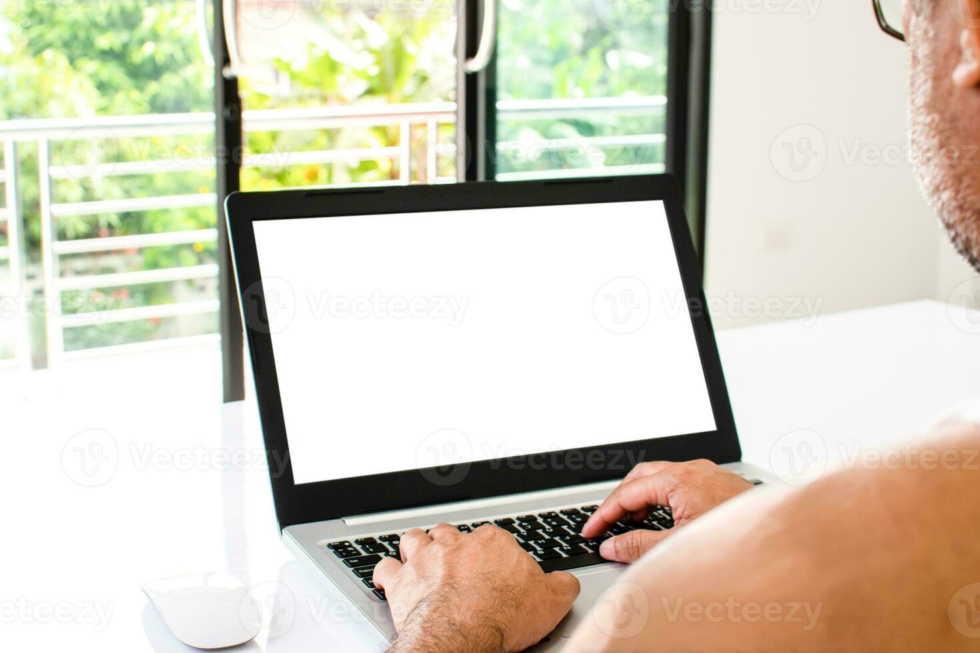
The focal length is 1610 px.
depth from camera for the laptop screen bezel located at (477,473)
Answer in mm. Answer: about 1183 millimetres
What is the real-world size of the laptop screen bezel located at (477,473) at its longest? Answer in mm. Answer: about 345 millimetres
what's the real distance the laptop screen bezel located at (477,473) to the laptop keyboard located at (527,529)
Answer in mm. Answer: about 77 millimetres
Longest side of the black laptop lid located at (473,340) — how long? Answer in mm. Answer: about 347 millimetres
